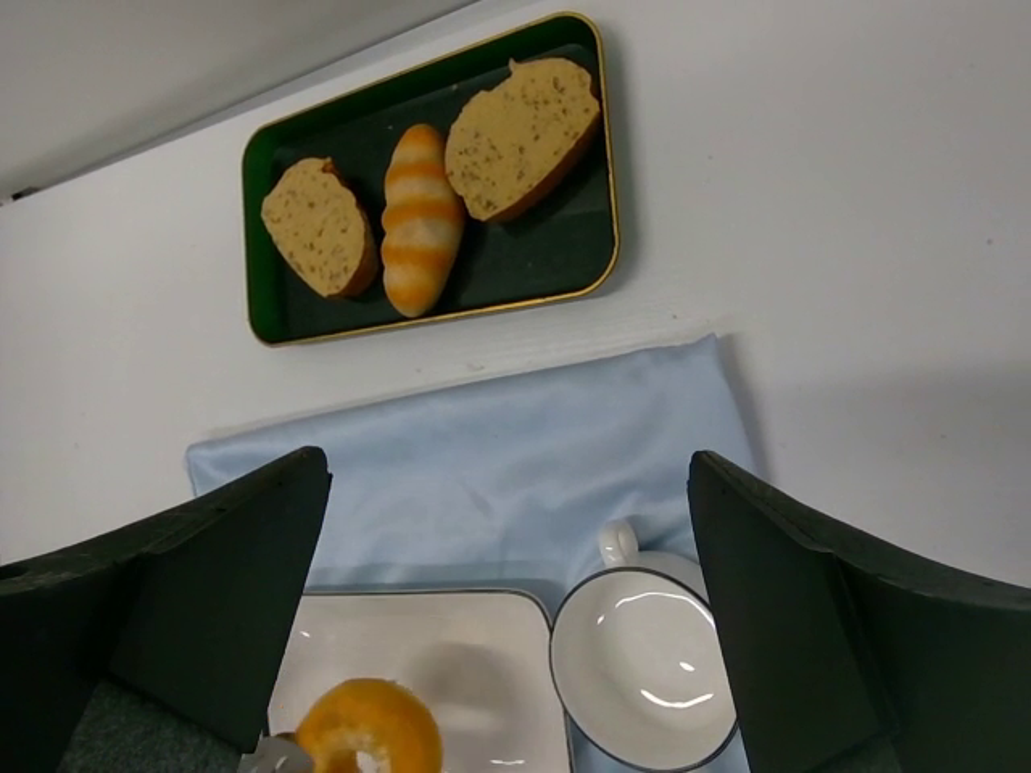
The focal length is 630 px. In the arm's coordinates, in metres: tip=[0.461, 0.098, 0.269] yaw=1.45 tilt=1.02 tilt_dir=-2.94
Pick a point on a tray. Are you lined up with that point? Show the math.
Tray: at (556, 250)
Where the gripper would land if it went straight down: (715, 440)
Offset right in the picture ≈ -0.096 m
Offset up in the picture ≈ 0.122 m
Picture right, in the arm's axes = (cos(yaw), sin(yaw)) = (cos(1.45), sin(1.45)) = (0.121, 0.993)
Picture up, in the arm's axes = (-sin(yaw), cos(yaw)) = (-0.993, 0.121)
Move = offset right × picture right + offset up × picture up = -0.096 × (0.121, 0.993) + 0.122 × (-0.993, 0.121) = (-0.133, -0.081) m
Goal = tip + move = (0.461, 0.098) + (-0.133, -0.081) = (0.328, 0.017) m
Distance to move = √((-0.133)² + (-0.081)²) = 0.156 m
Lined up (within 0.02 m)? 0.156 ≥ 0.02, so no
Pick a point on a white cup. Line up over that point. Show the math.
White cup: at (638, 675)
Where the gripper would land if it went straight down: (715, 440)
Offset right in the picture ≈ -0.043 m
Offset up in the picture ≈ -0.136 m
Picture right, in the arm's axes = (cos(yaw), sin(yaw)) = (cos(1.45), sin(1.45)) = (0.121, 0.993)
Picture up, in the arm's axes = (-sin(yaw), cos(yaw)) = (-0.993, 0.121)
Move = offset right × picture right + offset up × picture up = -0.043 × (0.121, 0.993) + (-0.136) × (-0.993, 0.121) = (0.130, -0.059) m
Goal = tip + move = (0.461, 0.098) + (0.130, -0.059) = (0.591, 0.039) m
Distance to move = √(0.130² + (-0.059)²) = 0.143 m
Lined up before the move (within 0.02 m)? 0.143 ≥ 0.02, so no
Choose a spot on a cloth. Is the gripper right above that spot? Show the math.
Cloth: at (485, 483)
Where the gripper would land if it went straight down: (715, 440)
Offset right in the picture ≈ -0.151 m
Offset up in the picture ≈ -0.030 m
Picture right, in the arm's axes = (cos(yaw), sin(yaw)) = (cos(1.45), sin(1.45)) = (0.121, 0.993)
Picture up, in the arm's axes = (-sin(yaw), cos(yaw)) = (-0.993, 0.121)
Move = offset right × picture right + offset up × picture up = -0.151 × (0.121, 0.993) + (-0.030) × (-0.993, 0.121) = (0.012, -0.154) m
Goal = tip + move = (0.461, 0.098) + (0.012, -0.154) = (0.473, -0.056) m
Distance to move = √(0.012² + (-0.154)²) = 0.154 m
Lined up (within 0.02 m)? 0.154 ≥ 0.02, so no
